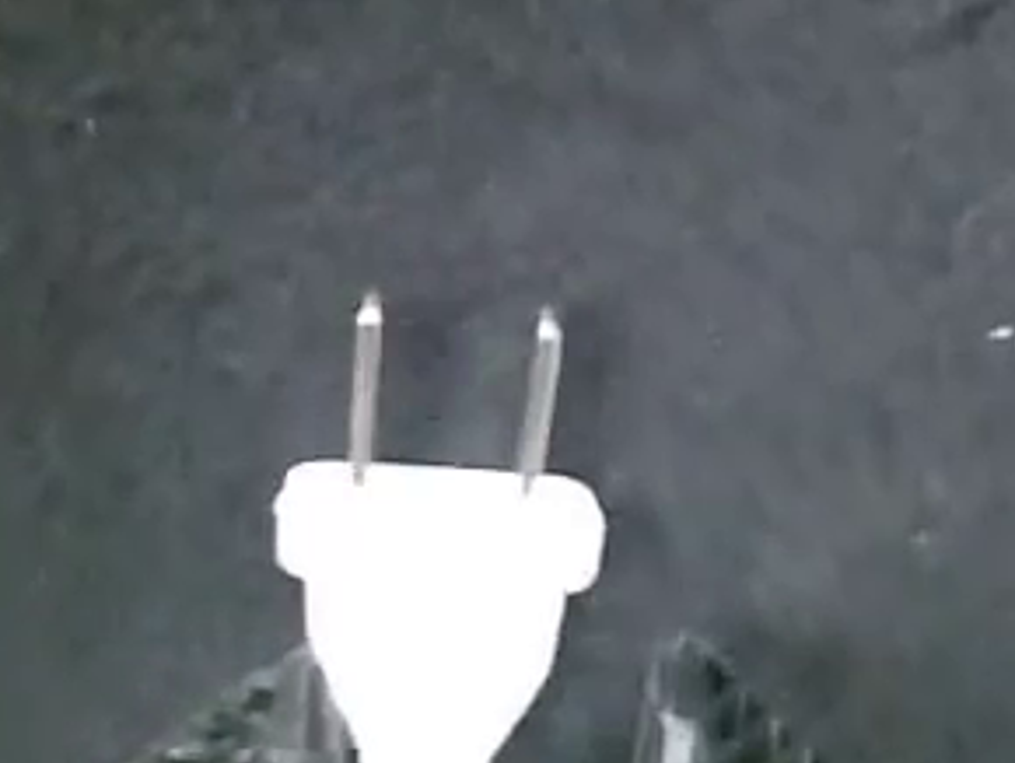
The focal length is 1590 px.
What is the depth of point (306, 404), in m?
0.12
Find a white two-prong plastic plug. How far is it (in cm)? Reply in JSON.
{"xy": [435, 575], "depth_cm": 11.4}
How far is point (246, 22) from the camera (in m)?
0.12
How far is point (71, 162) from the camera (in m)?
0.12
